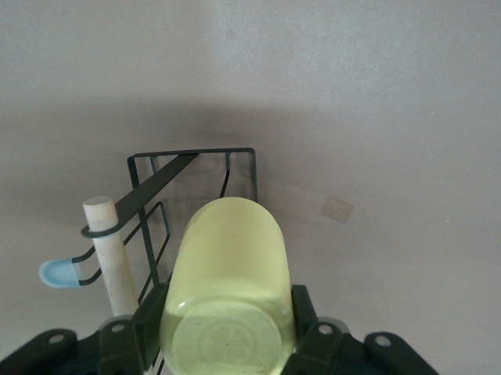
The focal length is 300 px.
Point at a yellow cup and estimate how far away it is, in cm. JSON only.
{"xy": [228, 319], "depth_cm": 12.7}
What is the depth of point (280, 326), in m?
0.13
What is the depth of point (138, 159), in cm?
31.7
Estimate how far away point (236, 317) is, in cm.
12.7
